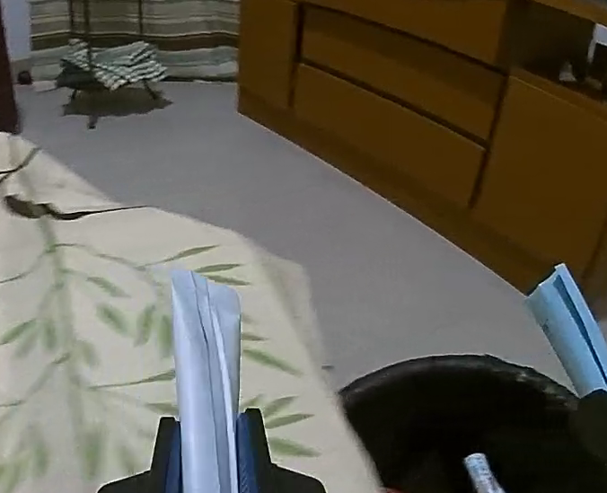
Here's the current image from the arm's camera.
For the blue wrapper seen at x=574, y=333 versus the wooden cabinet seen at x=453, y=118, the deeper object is the wooden cabinet.
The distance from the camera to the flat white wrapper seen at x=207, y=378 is 12 cm.
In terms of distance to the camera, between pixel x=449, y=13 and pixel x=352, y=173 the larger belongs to pixel x=352, y=173.
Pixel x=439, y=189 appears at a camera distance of 138 cm.
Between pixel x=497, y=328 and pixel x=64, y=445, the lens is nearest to pixel x=64, y=445.
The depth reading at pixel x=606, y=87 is 111 cm.
